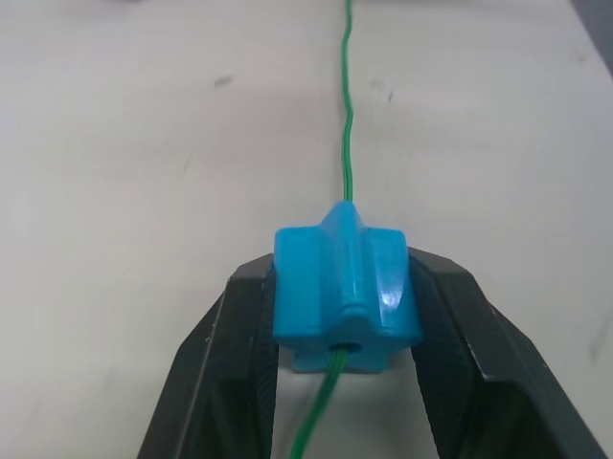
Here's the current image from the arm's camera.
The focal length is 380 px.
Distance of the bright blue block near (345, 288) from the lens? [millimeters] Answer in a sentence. In this image, the depth of the bright blue block near (345, 288) is roughly 74 mm.
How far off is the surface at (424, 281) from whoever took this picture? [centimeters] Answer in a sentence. The surface at (424, 281) is at a depth of 7.8 cm.
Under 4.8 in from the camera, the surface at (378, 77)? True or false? false
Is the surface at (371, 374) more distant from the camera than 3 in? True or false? true
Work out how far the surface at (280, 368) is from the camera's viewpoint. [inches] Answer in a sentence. Looking through the camera, the surface at (280, 368) is about 3.8 in away.
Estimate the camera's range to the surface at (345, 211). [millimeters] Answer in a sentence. The surface at (345, 211) has a depth from the camera of 88 mm.
